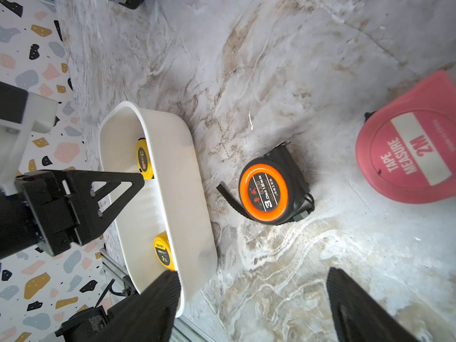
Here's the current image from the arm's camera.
[request] Based on this wrist cam shot, is the orange-and-black tape measure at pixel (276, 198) left of where the TCP is now? (yes/no)
[reply] no
[request] would 0.03 m of forward travel leave the gripper short of the orange-and-black tape measure
(yes/no)
[reply] yes
